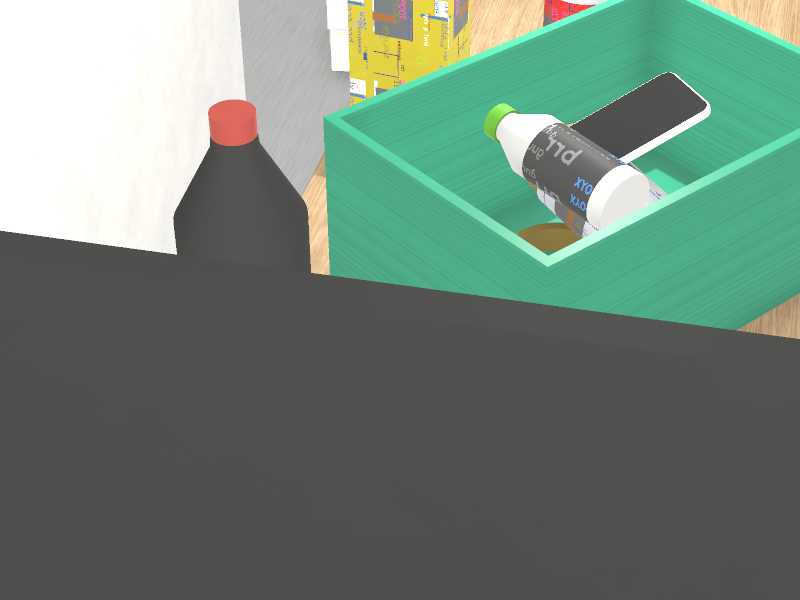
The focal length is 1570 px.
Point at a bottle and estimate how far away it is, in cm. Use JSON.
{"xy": [568, 166], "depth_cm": 121.1}
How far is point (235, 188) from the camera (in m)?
0.985
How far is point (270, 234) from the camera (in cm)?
99.5
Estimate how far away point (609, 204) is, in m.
1.191
